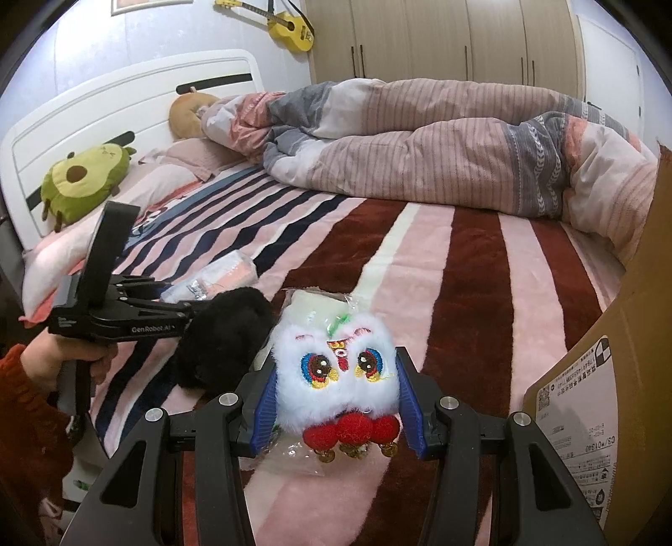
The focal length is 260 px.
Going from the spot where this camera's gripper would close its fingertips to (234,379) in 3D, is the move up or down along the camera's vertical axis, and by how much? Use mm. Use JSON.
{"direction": "down", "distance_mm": 27}

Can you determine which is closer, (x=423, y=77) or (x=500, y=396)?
(x=500, y=396)

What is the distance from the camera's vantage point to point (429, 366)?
0.178m

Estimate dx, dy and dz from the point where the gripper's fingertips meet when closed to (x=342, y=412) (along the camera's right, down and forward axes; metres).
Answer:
(0.002, 0.012, -0.037)

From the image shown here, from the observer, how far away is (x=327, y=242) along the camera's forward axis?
32.2cm

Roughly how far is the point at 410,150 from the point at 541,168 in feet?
0.735

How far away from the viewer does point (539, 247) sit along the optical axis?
0.265 m

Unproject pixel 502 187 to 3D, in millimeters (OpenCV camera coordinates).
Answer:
(253, -149, 309)

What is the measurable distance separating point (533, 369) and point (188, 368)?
26.7 centimetres

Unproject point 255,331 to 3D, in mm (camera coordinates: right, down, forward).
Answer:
(-56, 32, 176)

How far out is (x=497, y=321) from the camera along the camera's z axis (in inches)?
7.54

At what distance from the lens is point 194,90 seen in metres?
0.823

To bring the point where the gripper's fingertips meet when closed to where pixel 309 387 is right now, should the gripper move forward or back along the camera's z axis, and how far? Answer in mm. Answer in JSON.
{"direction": "back", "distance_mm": 34}

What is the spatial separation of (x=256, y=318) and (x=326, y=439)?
11.5 cm

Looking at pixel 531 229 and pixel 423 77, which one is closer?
pixel 531 229

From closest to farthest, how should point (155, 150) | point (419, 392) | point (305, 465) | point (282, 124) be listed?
point (419, 392) < point (305, 465) < point (282, 124) < point (155, 150)

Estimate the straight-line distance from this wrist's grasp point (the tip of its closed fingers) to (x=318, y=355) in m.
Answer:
0.028

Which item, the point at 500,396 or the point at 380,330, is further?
the point at 500,396

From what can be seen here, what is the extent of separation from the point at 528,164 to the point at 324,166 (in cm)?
36.4

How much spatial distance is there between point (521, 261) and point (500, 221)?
110 mm

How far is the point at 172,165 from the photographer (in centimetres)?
62.8

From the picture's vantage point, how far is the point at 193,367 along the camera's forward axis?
16.3 centimetres

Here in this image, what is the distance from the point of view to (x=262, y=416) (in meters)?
0.075

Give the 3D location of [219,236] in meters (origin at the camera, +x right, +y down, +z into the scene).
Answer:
(-0.184, -0.080, 0.377)

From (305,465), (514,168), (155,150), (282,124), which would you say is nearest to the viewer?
(305,465)

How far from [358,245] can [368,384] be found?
229 millimetres

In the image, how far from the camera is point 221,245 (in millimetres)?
359
